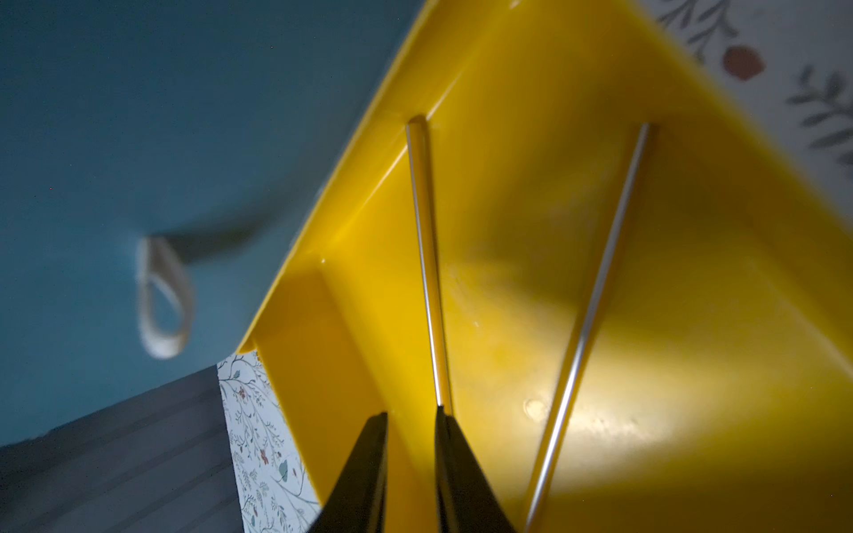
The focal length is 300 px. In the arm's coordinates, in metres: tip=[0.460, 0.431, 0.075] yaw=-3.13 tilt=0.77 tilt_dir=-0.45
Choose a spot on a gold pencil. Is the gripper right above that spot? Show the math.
Gold pencil: at (426, 276)
Where the gripper would land: (494, 366)
Error right in the picture ≈ -0.036 m
Error up in the picture ≈ 0.035 m
Picture right, in the arm's axes = (cos(yaw), sin(yaw)) = (cos(-3.13), sin(-3.13)) = (-1.000, -0.012)
Picture up, in the arm's axes = (-sin(yaw), cos(yaw)) = (0.012, -1.000)
Move = error right * picture right + error up * picture up = -0.036 * (-1.000, -0.012) + 0.035 * (0.012, -1.000) = (0.036, -0.035) m
Target = tip + move = (0.460, 0.431) + (0.036, -0.035) = (0.496, 0.396) m
Distance to move = sqrt(0.036^2 + (-0.035)^2) = 0.050 m
Lined up (within 0.02 m)? 0.050 >= 0.02, so no
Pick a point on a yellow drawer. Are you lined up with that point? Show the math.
Yellow drawer: at (692, 347)
Where the gripper would land: (494, 366)
Error right in the picture ≈ 0.063 m
Error up in the picture ≈ 0.026 m
Picture right, in the arm's axes = (cos(yaw), sin(yaw)) = (cos(-3.13), sin(-3.13)) = (-1.000, -0.012)
Picture up, in the arm's axes = (-sin(yaw), cos(yaw)) = (0.012, -1.000)
Move = error right * picture right + error up * picture up = 0.063 * (-1.000, -0.012) + 0.026 * (0.012, -1.000) = (-0.063, -0.027) m
Target = tip + move = (0.460, 0.431) + (-0.063, -0.027) = (0.397, 0.404) m
Distance to move = sqrt((-0.063)^2 + (-0.027)^2) = 0.069 m
Lined up (within 0.02 m)? 0.069 >= 0.02, so no
